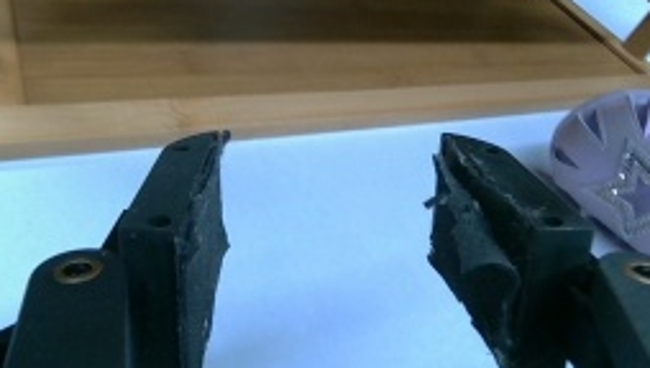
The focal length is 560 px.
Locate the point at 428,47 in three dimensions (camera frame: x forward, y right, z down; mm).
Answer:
(356, 66, -88)

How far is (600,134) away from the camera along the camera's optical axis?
0.879 feet

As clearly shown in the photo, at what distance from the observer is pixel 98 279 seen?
68 millimetres

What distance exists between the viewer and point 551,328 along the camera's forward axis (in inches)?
3.21

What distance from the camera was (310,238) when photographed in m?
0.23

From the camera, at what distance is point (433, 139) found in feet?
0.98

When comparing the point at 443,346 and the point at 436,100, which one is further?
the point at 436,100

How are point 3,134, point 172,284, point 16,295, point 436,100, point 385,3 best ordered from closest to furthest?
point 172,284
point 16,295
point 3,134
point 436,100
point 385,3

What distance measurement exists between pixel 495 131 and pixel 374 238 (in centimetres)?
12.8

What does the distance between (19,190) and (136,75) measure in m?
0.08

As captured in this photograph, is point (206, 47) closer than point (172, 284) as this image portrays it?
No

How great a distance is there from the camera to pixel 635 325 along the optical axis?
6.4 centimetres

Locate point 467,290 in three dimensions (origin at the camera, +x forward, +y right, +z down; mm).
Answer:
(87, 21, 16)

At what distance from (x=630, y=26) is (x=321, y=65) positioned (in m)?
0.37

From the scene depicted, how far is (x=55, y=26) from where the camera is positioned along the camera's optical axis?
0.25 meters

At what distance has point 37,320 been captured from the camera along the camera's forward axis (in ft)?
0.20

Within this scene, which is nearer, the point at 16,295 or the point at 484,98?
the point at 16,295

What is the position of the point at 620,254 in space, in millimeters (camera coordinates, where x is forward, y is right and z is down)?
(77, 39, 9)

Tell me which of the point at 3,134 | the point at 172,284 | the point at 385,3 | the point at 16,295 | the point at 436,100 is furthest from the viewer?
the point at 385,3

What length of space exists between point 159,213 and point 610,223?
0.845ft

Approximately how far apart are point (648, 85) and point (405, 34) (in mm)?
193

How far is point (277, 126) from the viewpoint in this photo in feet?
0.83

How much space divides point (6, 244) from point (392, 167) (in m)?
0.17
